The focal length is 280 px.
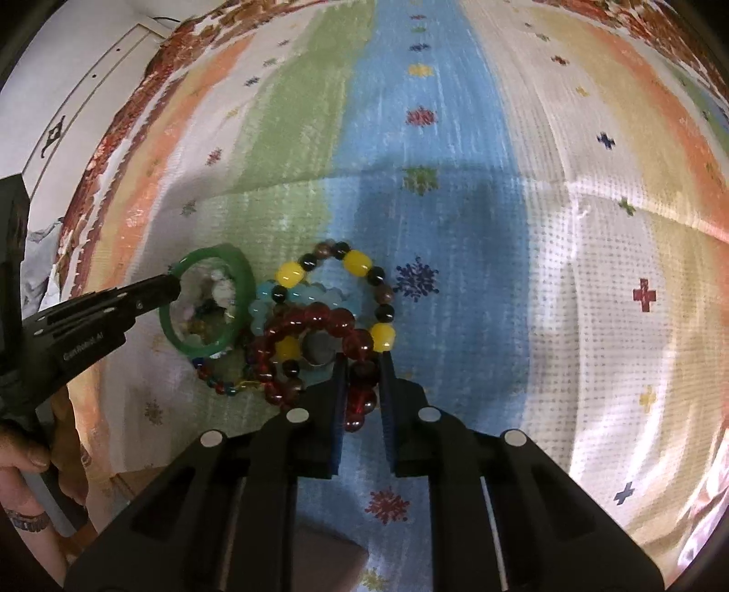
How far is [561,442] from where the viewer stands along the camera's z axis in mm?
96

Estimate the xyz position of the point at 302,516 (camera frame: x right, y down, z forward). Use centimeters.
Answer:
(-3.6, 12.9, 12.2)

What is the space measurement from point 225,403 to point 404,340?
0.396 feet

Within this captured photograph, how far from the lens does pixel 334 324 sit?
0.422ft

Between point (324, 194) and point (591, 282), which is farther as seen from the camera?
point (324, 194)

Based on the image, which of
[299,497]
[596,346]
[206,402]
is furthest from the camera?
[206,402]

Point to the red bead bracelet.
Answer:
(328, 317)

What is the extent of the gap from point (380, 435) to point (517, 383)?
71mm

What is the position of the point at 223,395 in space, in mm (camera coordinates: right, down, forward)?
(-91, 65, 156)

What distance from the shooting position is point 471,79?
160 mm

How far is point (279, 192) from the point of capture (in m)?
0.18

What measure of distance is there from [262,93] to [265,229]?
18.1 cm

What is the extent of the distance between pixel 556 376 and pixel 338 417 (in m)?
0.10

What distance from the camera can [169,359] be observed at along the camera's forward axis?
0.17 m

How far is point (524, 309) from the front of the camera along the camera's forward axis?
4.72 inches

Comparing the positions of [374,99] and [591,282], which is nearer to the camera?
[591,282]

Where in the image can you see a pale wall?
(69, 82)

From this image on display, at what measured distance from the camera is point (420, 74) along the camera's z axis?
0.17 meters

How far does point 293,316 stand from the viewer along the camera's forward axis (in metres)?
0.14
